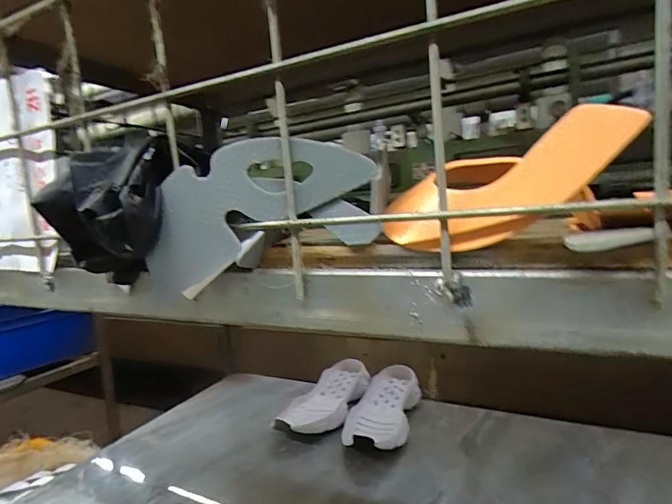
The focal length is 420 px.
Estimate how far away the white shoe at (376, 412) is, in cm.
78.3
